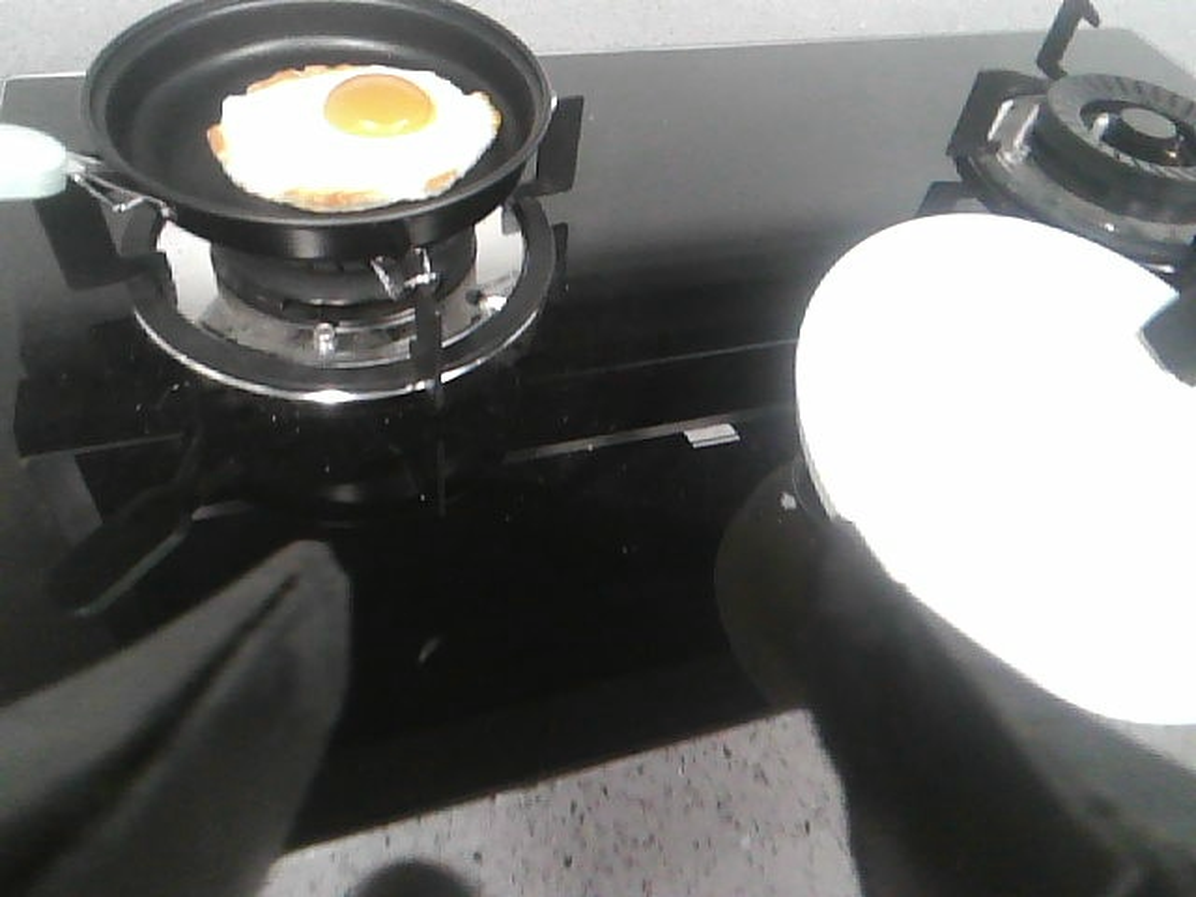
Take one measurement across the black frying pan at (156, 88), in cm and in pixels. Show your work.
True size: about 15.3 cm
Edges: (90, 128), (546, 128)
Size in the image = 546 - 90 = 456 px
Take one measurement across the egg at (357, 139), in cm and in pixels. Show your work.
True size: about 10.3 cm
Edges: (208, 139), (494, 139)
Size in the image = 494 - 208 = 286 px
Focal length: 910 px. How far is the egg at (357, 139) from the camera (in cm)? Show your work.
Depth = focal length * true size / size in the image = 910 * 10.3 / 286 = 32.8 cm
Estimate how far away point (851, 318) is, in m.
0.31
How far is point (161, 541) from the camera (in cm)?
29.8
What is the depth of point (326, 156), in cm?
33.1
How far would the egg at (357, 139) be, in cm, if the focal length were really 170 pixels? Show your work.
Depth = focal length * true size / size in the image = 170 * 10.3 / 286 = 6.1 cm
